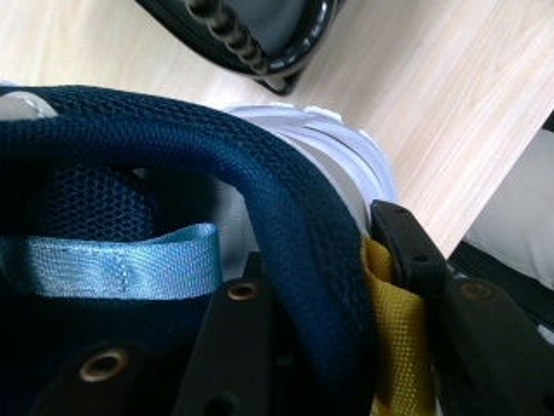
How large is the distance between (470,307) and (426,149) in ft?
1.152

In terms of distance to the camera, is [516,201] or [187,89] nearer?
[187,89]

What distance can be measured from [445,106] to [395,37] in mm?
87

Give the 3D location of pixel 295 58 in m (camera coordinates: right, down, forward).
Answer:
(0.015, -0.116, 0.291)

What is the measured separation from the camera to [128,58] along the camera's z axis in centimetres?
41.4

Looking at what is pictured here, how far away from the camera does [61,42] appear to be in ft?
1.384

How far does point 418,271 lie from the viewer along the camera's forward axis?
7.5cm

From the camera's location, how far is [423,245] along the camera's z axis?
3.24 inches

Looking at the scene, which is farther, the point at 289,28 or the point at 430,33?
the point at 430,33

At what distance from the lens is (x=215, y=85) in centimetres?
40.5

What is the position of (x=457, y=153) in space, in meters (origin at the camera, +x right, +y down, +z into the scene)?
(0.189, -0.057, 0.380)

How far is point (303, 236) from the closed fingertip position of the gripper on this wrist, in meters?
0.041

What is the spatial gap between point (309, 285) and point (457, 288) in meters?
0.029

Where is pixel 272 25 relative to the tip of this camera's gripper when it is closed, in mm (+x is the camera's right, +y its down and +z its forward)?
(-21, -148, 176)

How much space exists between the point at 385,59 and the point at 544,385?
37.9cm

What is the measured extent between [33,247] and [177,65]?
353 mm

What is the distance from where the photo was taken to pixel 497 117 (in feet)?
1.206

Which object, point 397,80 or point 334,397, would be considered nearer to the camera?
point 334,397

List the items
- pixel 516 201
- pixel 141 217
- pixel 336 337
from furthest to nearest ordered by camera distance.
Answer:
pixel 516 201
pixel 141 217
pixel 336 337

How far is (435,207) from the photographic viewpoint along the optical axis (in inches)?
15.44

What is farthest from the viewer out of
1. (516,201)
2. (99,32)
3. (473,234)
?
(473,234)

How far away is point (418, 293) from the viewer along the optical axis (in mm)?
75

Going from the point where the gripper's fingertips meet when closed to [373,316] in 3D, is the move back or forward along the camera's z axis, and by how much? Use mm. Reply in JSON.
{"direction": "back", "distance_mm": 40}

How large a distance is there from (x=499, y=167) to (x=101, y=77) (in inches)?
17.20

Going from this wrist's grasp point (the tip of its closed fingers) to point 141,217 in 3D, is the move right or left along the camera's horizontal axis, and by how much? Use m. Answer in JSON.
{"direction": "left", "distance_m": 0.051}

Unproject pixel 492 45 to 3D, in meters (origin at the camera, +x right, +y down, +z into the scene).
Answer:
(0.215, -0.161, 0.358)

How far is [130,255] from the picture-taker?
0.097m
